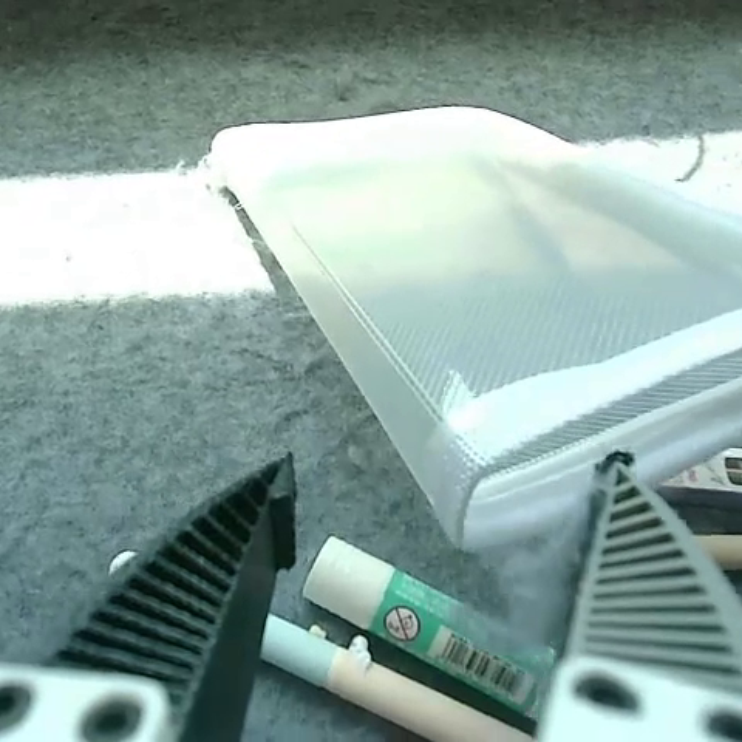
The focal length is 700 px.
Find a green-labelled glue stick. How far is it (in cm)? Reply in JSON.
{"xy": [348, 583], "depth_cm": 19.8}
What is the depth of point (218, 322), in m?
0.265
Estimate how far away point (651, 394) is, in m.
0.140
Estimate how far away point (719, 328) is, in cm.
14.8
